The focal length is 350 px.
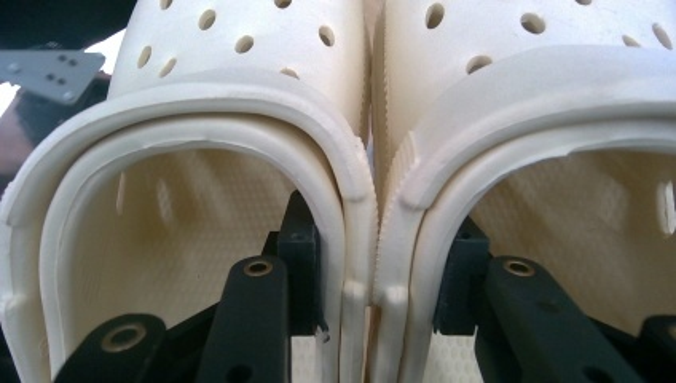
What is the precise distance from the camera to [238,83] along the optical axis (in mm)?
71

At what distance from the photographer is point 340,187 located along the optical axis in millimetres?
76

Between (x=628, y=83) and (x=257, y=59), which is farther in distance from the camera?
(x=257, y=59)

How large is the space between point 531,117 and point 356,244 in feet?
0.143

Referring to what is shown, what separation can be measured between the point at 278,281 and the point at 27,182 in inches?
2.43

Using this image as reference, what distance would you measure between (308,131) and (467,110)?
3.3 centimetres

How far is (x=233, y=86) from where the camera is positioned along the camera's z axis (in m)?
0.070

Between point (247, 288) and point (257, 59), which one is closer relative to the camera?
point (247, 288)

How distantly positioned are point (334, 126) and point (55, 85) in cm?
35.5

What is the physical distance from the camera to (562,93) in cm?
6.3

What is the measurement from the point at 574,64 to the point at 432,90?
0.033 metres

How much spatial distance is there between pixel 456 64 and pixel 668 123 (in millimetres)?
45

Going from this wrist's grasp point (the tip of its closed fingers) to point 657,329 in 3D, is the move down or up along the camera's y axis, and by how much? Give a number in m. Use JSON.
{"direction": "down", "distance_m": 0.016}

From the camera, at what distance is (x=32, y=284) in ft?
0.291

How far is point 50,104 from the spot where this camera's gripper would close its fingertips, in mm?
338

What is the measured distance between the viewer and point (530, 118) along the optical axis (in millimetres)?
63

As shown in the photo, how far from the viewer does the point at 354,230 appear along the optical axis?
0.078 metres

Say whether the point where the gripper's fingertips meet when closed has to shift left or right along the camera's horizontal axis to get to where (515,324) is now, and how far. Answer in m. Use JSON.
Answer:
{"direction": "right", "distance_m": 0.021}

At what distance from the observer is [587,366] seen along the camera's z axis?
0.047m

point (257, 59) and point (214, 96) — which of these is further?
point (257, 59)

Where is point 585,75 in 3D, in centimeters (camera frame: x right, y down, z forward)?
(4.6, -2.1, 6.3)

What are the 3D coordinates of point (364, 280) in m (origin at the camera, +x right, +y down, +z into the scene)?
(0.006, 0.021, 0.081)

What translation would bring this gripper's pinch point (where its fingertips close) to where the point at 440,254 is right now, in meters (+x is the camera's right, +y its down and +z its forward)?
(0.013, 0.007, -0.039)

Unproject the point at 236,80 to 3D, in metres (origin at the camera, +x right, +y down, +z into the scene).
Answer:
(-0.021, -0.023, 0.072)

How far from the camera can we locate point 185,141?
0.241 feet
